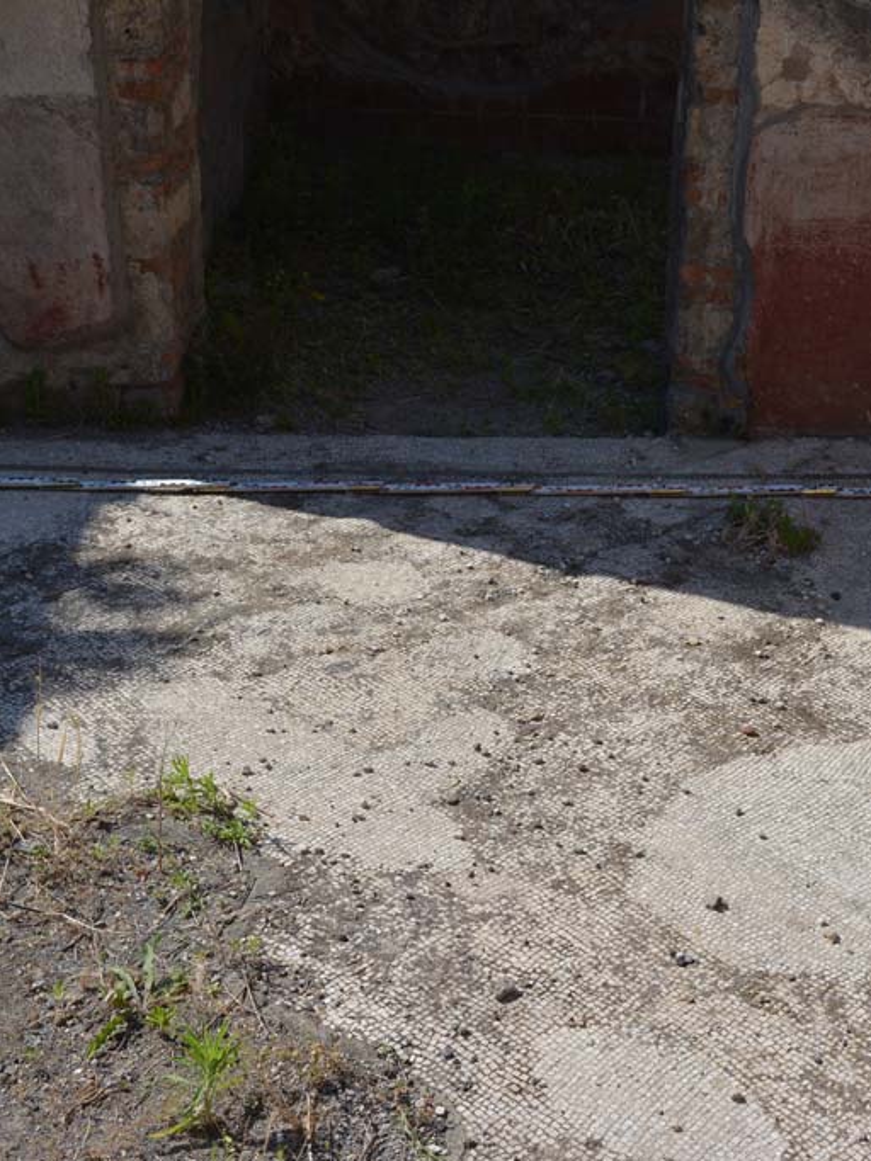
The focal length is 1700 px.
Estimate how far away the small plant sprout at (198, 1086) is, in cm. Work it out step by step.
Opposite edges: (214, 1023), (190, 1134)
Physical size ≈ 16.0 cm
Apparent size = √((214 − 190)² + (1134 − 1023)²) = 114 px
Distance from the camera = focal length × physical size ÷ apparent size = 1700 × 16.0 ÷ 114 = 238.6 cm
